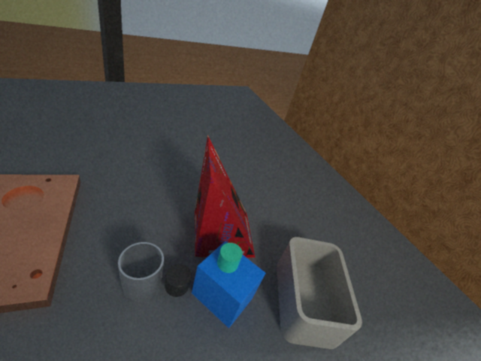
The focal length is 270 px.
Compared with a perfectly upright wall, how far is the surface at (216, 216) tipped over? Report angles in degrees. 0°
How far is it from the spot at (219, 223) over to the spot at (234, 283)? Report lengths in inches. 3 inches
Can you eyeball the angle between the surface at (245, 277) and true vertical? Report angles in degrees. 90°
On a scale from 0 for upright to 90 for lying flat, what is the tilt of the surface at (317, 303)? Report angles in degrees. 90°
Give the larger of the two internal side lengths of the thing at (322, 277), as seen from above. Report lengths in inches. 4 inches
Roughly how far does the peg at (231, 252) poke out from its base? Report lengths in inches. 1 inch
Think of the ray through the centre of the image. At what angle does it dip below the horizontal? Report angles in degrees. 39°
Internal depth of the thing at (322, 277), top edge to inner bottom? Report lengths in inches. 2 inches
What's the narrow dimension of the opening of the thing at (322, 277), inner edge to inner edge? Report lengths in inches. 3 inches
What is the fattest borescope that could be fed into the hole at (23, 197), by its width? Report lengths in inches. 2 inches
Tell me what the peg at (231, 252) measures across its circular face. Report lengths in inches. 1 inch
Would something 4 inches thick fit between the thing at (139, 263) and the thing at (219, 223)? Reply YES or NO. NO
